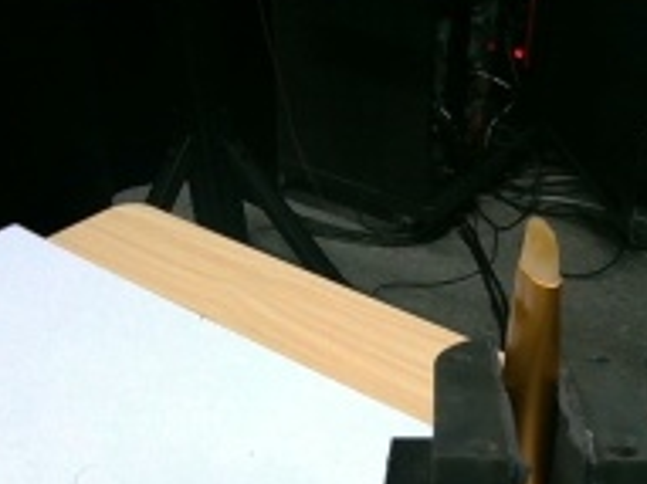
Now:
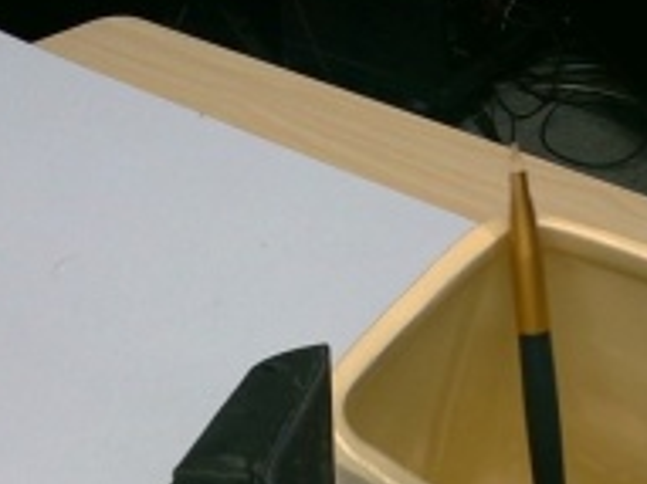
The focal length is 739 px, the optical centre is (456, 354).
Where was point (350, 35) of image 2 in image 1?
[341, 157]
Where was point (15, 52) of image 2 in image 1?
[37, 253]
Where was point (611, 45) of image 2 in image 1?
[587, 159]
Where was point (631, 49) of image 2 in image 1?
[606, 162]
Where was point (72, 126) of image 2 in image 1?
[90, 332]
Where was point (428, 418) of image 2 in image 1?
out of view
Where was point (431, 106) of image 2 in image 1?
[417, 221]
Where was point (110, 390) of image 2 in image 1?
out of view
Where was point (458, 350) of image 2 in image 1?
out of view
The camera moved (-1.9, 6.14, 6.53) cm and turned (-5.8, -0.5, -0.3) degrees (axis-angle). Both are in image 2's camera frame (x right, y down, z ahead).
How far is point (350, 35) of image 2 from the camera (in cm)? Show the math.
Match in image 1: (341, 157)
Lens distortion: small
Corrected for the turn = (341, 157) rotated by (5.8, 0.5, 0.3) degrees = (345, 74)
Parallax in y = 74 - 35 = 39 px
Pixels from centre = 74 - 354 = -280 px
Depth = (focal length × move down - pixels from centre × move ahead) / parallax = (739 × 6.14 - (-280) × 6.53) / 39 = (4537.46 - (-1828.4)) / 39 = 6365.86 / 39 = 163.2 cm
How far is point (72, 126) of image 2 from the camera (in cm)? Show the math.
Match in image 1: (90, 332)
Lens distortion: small
Corrected for the turn = (90, 332) rotated by (5.8, 0.5, 0.3) degrees = (95, 255)
Parallax in y = 255 - 126 = 129 px
Pixels from centre = 255 - 354 = -99 px
Depth = (focal length × move down - pixels from centre × move ahead) / parallax = (739 × 6.14 - (-99) × 6.53) / 129 = (4537.46 - (-646.47)) / 129 = 5183.93 / 129 = 40.2 cm
